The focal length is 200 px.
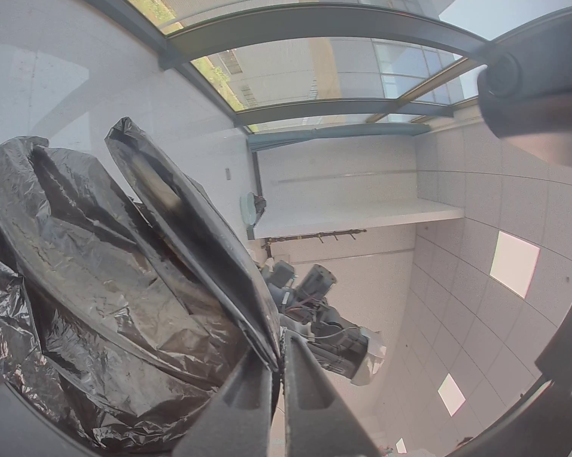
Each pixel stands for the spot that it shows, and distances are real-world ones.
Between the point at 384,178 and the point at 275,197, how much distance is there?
1.89 m

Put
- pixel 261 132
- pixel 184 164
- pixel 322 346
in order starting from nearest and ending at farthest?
pixel 322 346, pixel 184 164, pixel 261 132

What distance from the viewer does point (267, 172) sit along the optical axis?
3.25 m

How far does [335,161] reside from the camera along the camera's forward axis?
3128mm

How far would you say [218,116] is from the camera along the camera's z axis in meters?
1.64

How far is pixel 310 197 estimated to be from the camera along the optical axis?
10.707ft

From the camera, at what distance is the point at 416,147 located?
2.93 metres

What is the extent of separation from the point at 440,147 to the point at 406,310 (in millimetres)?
3112

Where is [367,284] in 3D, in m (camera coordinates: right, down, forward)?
(1.568, 1.068, 3.561)

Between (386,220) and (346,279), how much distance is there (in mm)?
1619

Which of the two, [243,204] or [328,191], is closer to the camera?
[243,204]

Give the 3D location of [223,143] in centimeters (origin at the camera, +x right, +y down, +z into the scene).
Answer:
(-59.2, -83.0, 176.7)

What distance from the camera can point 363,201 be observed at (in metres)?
3.19

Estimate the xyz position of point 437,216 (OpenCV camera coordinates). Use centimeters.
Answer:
(202.4, -17.3, 227.6)

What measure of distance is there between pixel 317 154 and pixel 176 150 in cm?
258.8

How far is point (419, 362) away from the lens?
9.143 feet

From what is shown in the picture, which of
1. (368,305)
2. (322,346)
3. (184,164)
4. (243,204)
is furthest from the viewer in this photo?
(368,305)

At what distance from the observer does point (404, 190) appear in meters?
3.14

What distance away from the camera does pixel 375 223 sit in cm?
232.8

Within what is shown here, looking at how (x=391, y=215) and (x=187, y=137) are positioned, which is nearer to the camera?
(x=187, y=137)

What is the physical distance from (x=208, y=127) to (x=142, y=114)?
2.674 ft

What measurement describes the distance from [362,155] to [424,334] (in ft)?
10.90
